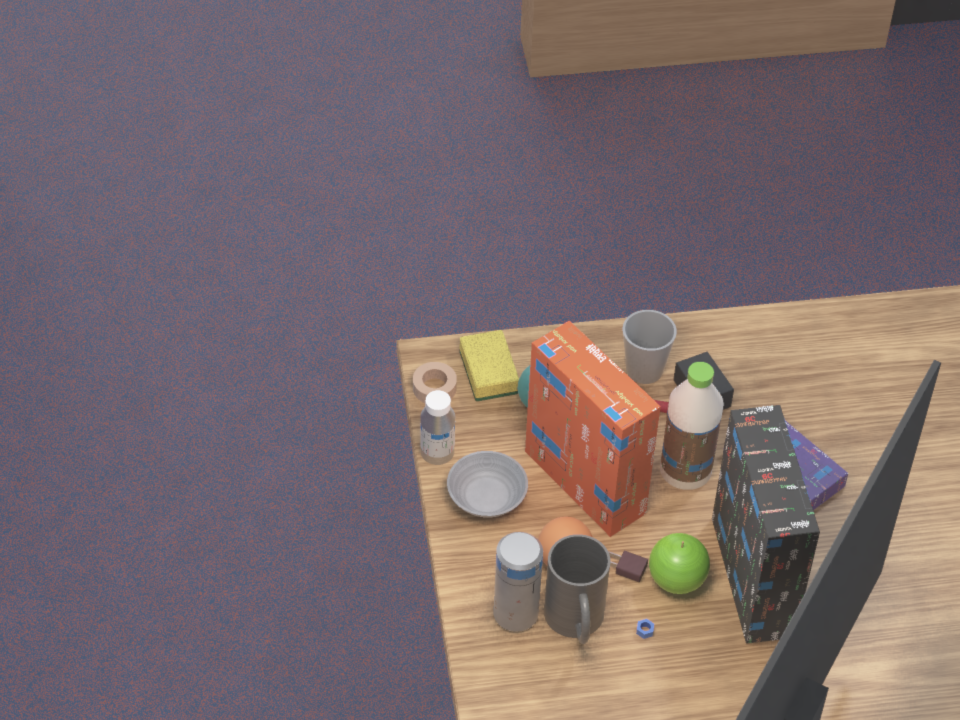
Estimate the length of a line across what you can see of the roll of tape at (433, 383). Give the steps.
Physical size: about 5.5 cm
Endpoints: (413, 383), (456, 383)
Size in pixels = 456 - 413 = 43 px
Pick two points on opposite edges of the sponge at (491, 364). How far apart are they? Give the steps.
Physical size: about 6.2 cm
Endpoints: (466, 372), (511, 358)
Size in pixels = sqrt((511 - 466)^2 + (372 - 358)^2) = 47 px
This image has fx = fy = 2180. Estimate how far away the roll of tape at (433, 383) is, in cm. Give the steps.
Distance from the camera = focal length * physical size / size in pixels = 2180 * 5.5 / 43 = 278.8 cm
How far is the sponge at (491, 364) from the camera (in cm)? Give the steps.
Distance from the camera = focal length * physical size / size in pixels = 2180 * 6.2 / 47 = 287.6 cm
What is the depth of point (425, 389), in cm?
276.1
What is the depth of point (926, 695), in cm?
250.9
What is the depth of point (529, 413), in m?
2.66
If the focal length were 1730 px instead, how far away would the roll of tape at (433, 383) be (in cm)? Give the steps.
Distance from the camera = focal length * physical size / size in pixels = 1730 * 5.5 / 43 = 221.3 cm
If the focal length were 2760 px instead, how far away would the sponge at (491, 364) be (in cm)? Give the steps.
Distance from the camera = focal length * physical size / size in pixels = 2760 * 6.2 / 47 = 364.1 cm
